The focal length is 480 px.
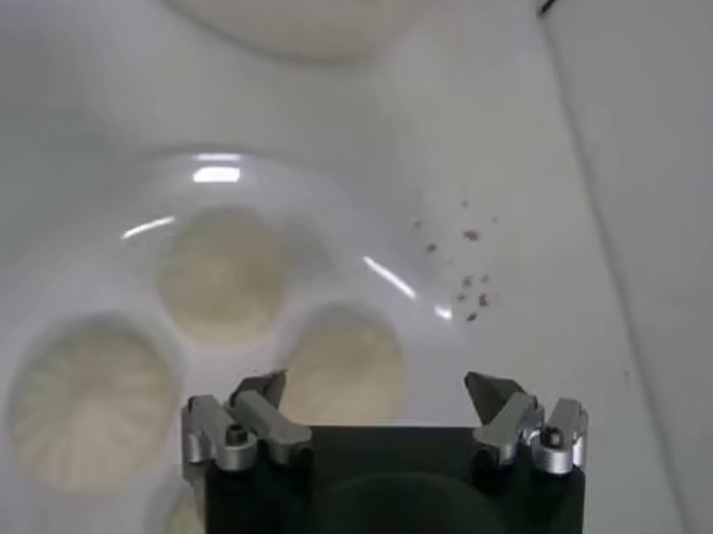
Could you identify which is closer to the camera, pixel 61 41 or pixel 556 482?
pixel 556 482

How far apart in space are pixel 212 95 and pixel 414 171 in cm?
15.7

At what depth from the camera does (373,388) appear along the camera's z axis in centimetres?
31.8

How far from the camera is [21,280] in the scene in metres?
0.262

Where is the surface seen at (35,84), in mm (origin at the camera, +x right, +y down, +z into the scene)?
(-205, -116, 301)

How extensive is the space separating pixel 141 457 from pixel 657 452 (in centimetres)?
37.9

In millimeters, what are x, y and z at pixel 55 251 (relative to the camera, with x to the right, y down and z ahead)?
(-173, -9, 271)

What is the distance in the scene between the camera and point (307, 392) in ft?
1.004

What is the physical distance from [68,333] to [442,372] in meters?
0.237

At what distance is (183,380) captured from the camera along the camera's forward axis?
286mm

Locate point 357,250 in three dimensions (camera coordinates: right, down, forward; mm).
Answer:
(1, -12, 333)

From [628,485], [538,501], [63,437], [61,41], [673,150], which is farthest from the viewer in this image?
[673,150]

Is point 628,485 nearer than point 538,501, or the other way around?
point 538,501

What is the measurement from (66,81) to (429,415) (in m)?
0.326

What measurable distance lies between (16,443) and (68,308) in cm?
7.6

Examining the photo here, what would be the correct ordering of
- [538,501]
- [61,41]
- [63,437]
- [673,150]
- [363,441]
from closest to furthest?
1. [538,501]
2. [363,441]
3. [63,437]
4. [61,41]
5. [673,150]

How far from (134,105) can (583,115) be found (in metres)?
0.372

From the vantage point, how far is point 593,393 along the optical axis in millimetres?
370

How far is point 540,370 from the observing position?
0.361m

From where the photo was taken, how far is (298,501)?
130 millimetres

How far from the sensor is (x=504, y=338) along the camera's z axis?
35.7cm

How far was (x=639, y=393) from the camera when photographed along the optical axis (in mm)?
381
